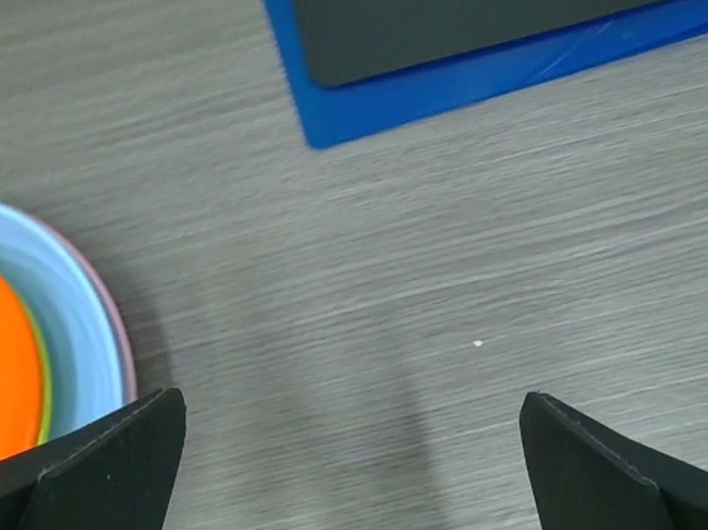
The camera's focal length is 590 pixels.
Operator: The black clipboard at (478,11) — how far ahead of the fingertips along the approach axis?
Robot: It's 217 millimetres.
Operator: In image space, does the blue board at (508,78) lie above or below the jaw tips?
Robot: In the photo, the blue board at (508,78) is above the jaw tips.
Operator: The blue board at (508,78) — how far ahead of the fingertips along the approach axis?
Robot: It's 189 millimetres.
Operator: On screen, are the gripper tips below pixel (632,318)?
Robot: Yes.
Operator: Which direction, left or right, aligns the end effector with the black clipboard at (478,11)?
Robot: Right, as far as I can tell.
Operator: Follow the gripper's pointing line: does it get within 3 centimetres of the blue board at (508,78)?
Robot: no
